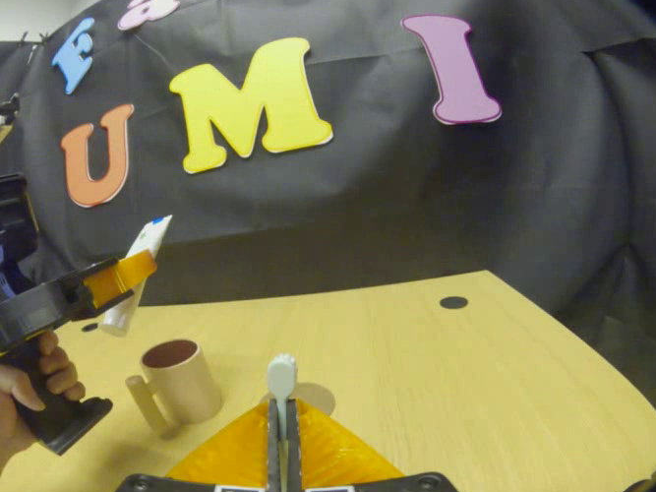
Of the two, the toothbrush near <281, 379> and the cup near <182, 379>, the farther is the cup.
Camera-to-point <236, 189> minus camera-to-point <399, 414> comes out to 36.7 cm.
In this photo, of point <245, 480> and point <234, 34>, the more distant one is point <234, 34>.
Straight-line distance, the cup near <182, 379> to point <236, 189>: 48.4 cm.
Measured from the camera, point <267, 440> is 9.6 cm away.
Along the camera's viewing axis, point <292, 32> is 57.0 cm out.
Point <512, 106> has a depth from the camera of 52.9 cm.
